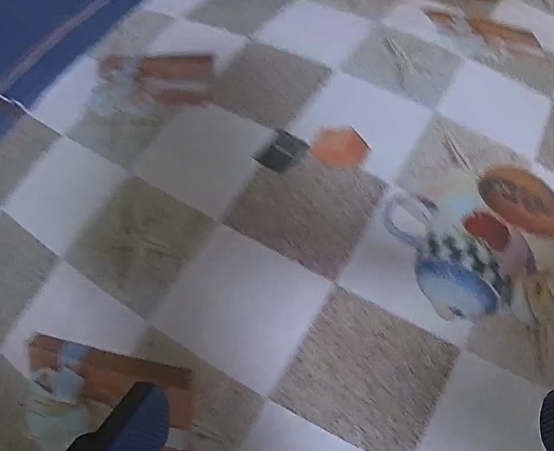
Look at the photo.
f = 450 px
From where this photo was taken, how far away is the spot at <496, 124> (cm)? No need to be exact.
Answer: 24
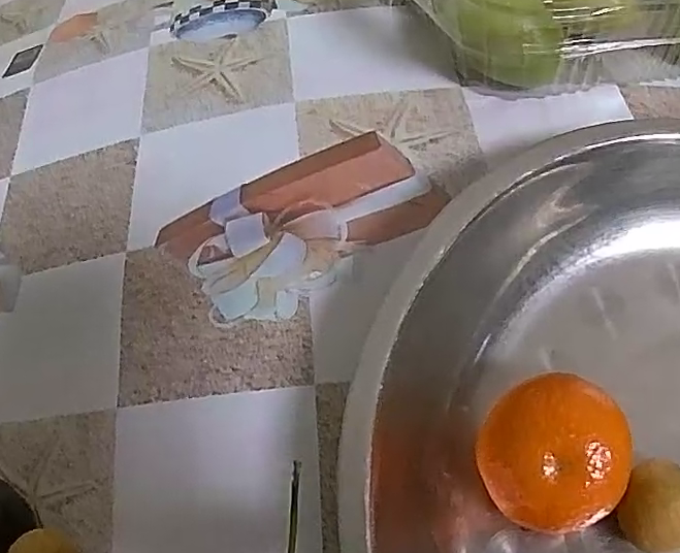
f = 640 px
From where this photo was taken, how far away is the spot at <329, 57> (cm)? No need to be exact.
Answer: 27
